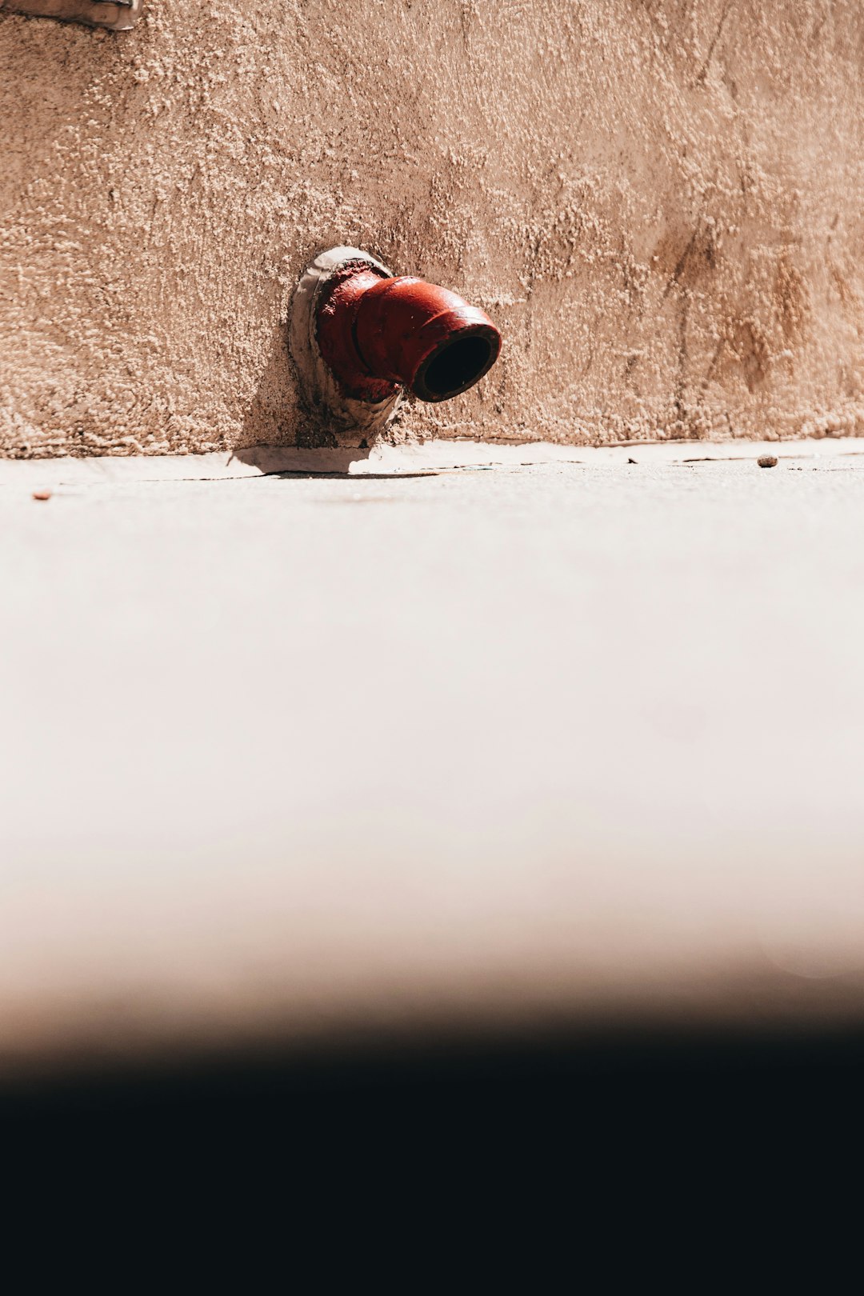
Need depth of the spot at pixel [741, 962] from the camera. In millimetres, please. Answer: 426
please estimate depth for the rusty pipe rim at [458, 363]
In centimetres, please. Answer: 102.3
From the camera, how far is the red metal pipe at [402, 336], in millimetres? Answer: 967
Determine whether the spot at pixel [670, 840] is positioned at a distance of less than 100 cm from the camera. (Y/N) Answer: Y
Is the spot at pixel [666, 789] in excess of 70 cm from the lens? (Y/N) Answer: N
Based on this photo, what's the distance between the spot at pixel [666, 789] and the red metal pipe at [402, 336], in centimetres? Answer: 58.4
